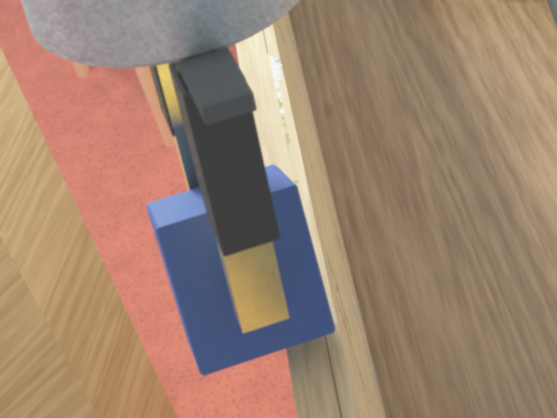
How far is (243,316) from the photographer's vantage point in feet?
1.224

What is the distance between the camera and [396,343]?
0.722 meters

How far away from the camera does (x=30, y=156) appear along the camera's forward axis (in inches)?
51.50

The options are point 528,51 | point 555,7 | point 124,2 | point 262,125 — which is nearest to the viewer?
point 124,2

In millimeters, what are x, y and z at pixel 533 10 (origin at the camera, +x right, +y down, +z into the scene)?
(206, -160, 954)

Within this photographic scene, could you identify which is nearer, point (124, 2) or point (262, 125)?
point (124, 2)

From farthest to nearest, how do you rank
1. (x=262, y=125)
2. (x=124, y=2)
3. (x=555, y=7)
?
(x=555, y=7) → (x=262, y=125) → (x=124, y=2)

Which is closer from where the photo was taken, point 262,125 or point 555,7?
point 262,125

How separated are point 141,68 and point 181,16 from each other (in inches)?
71.65

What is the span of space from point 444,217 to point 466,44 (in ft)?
0.666

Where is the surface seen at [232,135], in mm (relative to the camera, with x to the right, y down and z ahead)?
(-12, -20, 323)

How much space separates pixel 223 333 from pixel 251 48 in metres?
0.224

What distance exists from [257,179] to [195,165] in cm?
2.1

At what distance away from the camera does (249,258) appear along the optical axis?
36.1 centimetres

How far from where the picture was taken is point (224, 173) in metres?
0.329

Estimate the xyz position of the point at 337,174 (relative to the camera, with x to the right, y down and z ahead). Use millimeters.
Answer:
(43, -25, 859)

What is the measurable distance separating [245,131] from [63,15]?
2.27 inches

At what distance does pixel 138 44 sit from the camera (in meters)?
0.308

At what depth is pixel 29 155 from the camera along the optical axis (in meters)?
1.306

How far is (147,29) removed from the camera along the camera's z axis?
30.5 cm

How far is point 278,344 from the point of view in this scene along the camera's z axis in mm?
398

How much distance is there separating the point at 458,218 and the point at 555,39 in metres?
0.208

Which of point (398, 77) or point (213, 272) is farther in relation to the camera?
point (398, 77)
